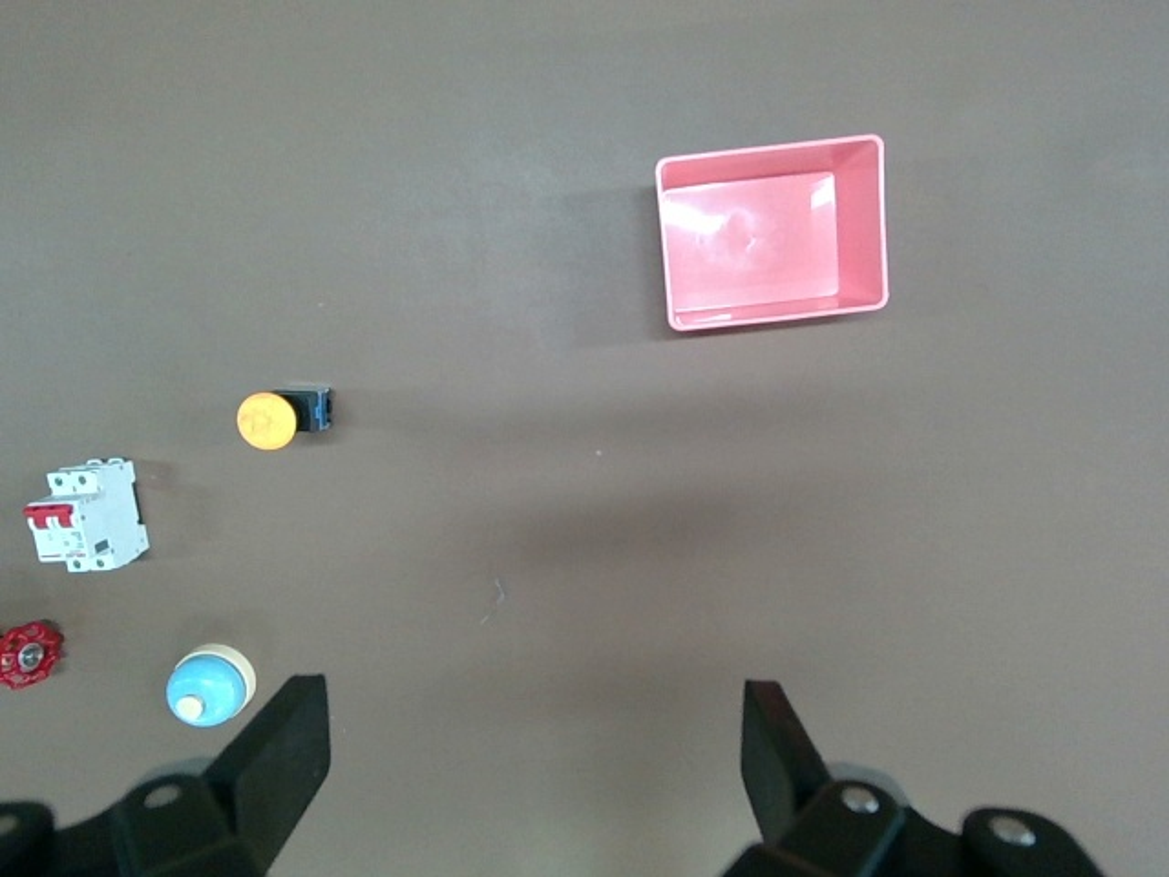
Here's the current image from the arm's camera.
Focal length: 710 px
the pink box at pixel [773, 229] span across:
150 millimetres.
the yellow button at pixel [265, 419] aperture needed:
38 millimetres.
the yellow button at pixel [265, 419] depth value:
470 millimetres.
